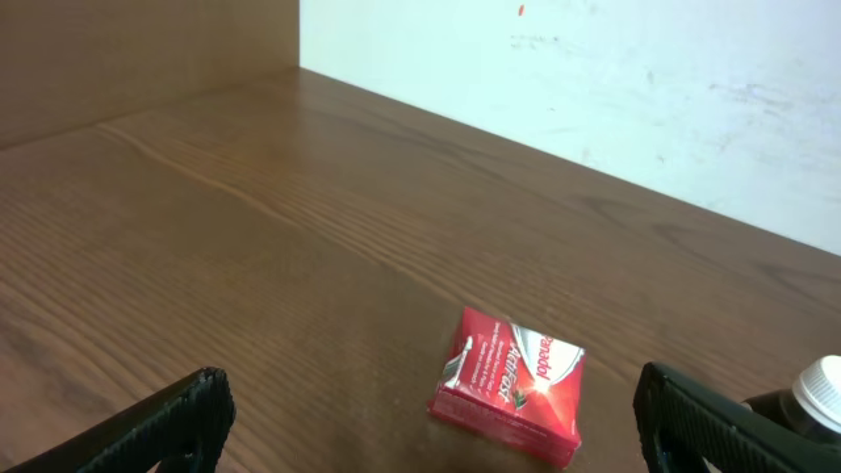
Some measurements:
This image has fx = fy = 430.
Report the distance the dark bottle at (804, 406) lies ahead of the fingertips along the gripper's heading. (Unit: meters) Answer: 0.069 meters
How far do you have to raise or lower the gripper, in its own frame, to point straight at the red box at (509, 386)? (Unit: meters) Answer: Down 0.115 meters
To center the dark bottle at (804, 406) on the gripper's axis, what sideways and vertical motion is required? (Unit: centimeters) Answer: Right 17.4 centimeters, down 8.2 centimeters
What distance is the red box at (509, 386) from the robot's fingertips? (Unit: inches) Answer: 6.7 inches
